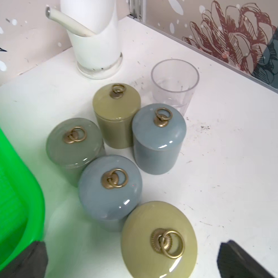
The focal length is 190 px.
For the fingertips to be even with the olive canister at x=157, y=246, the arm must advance 6.0 cm.
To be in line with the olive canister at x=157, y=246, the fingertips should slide 2.5 cm to the right.
